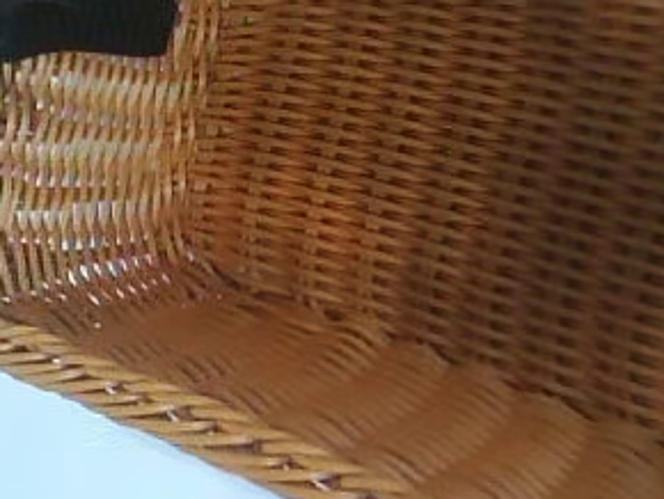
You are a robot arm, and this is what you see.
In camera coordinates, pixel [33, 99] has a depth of 0.35 metres.
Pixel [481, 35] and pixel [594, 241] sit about 0.07 metres from each other.
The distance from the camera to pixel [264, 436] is 0.28 metres.
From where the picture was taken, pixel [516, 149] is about 0.35 metres away.
